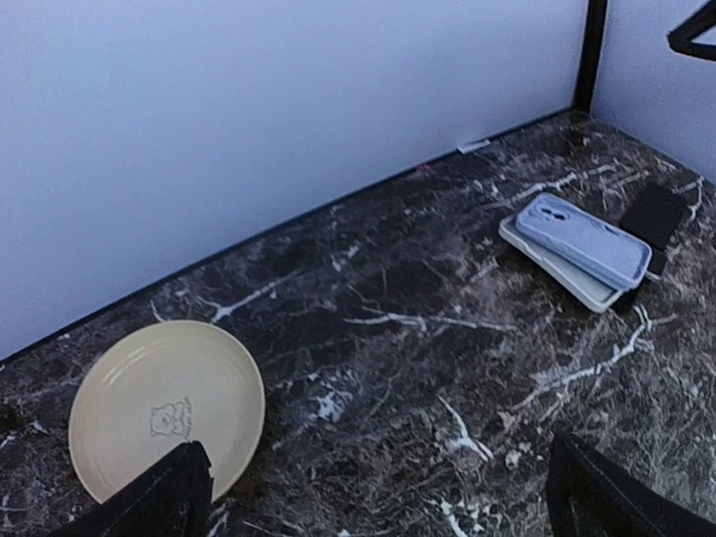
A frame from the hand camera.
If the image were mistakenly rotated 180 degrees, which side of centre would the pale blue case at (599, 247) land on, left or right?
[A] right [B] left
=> [B]
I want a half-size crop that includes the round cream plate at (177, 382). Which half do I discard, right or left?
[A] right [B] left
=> [A]
